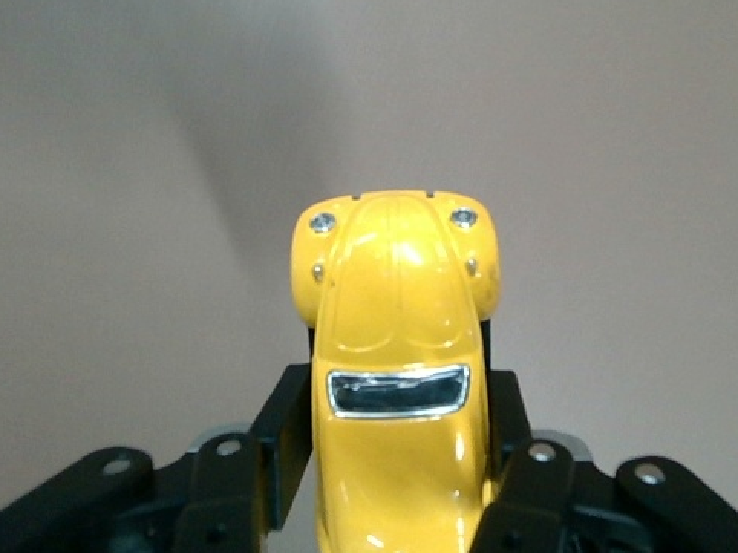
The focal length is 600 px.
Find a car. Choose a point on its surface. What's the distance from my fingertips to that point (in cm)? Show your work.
Where the fingertips would meet: at (400, 422), depth ≈ 16.4 cm
Car: at (394, 268), depth ≈ 12.7 cm
Forward = object depth - fingertip depth = 12.7 - 16.4 = -3.7 cm
Right of the fingertips ≈ 0.1 cm
Down from the fingertips ≈ -4.7 cm
Total distance = √(forward² + right² + down²) = √((-3.7)² + 0.1² + (-4.7)²) = 6.0 cm
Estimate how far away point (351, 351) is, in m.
0.125
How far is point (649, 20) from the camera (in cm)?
30.7
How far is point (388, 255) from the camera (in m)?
0.128
